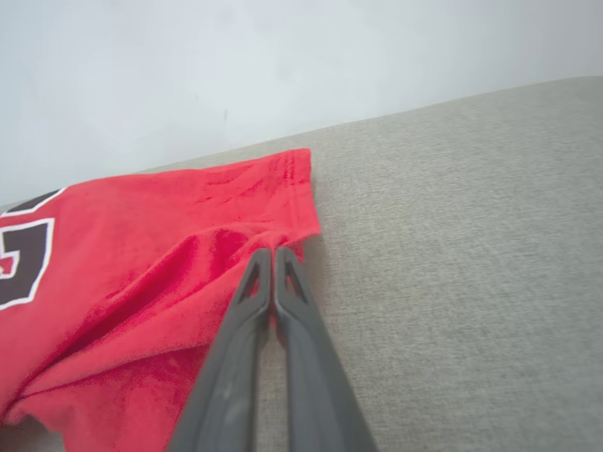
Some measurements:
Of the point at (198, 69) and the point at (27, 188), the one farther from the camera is the point at (27, 188).
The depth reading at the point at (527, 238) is 166 mm.
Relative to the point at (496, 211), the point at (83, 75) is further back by 264 mm.
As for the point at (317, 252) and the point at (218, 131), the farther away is the point at (218, 131).
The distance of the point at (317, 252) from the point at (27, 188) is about 653 mm.
